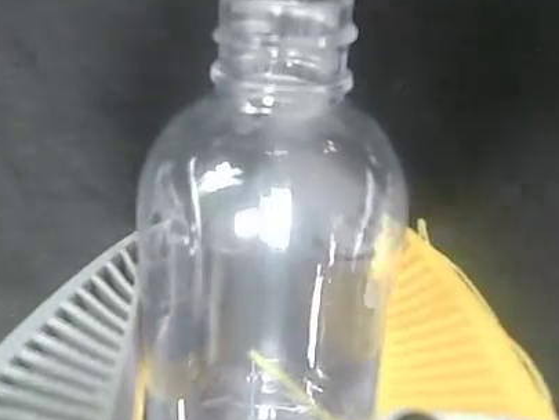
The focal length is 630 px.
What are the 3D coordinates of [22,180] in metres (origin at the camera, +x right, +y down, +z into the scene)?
(-0.047, -0.005, 0.113)

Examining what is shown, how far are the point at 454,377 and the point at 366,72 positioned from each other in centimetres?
5.1

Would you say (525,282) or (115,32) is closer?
(115,32)

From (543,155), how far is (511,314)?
0.127 ft

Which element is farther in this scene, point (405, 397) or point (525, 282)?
point (525, 282)

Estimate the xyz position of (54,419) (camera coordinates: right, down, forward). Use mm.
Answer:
(-30, 27, 85)

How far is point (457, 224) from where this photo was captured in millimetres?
129

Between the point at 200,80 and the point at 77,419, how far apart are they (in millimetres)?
54

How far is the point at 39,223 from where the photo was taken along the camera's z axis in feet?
0.387

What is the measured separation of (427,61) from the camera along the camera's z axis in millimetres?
110

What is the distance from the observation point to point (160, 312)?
0.105 m

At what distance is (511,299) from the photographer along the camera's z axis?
0.140 metres

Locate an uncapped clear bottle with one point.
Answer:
(272, 232)

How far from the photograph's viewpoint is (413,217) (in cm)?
12.8

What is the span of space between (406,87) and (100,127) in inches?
2.17

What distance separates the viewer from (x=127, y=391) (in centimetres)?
9.6

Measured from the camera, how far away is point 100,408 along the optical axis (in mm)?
89
